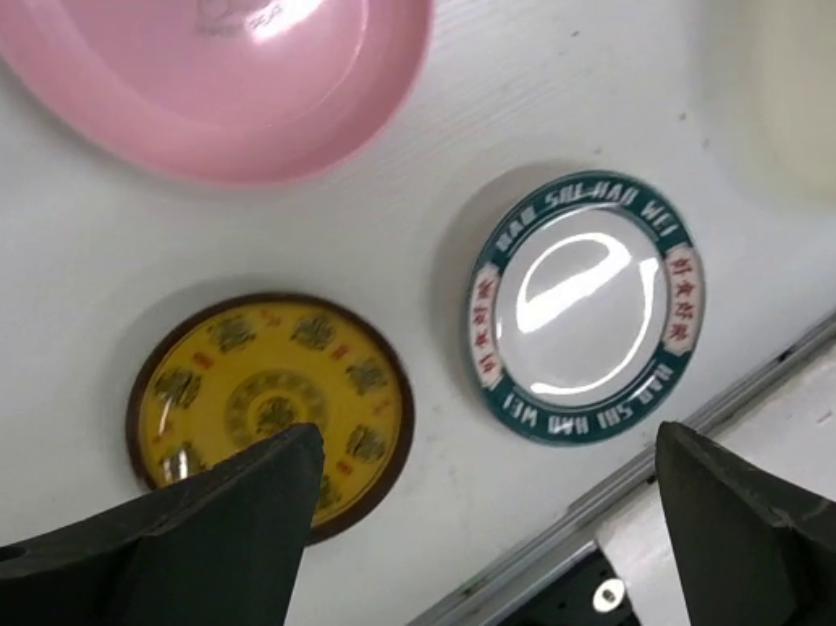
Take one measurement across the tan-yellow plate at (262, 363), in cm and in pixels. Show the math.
Physical span ≈ 14.6 cm
Edges: (146, 364), (407, 451)
Span in pixels = √((407 - 146)² + (451 - 364)²) = 275 px
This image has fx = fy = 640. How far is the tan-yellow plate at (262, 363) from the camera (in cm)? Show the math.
Depth = focal length × physical span / span in pixels = 640 × 14.6 / 275 = 34.0 cm
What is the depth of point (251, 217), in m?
0.333
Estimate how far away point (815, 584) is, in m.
0.073
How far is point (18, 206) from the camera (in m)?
0.292
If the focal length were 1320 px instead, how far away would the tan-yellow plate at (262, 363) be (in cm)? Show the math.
Depth = focal length × physical span / span in pixels = 1320 × 14.6 / 275 = 70.1 cm
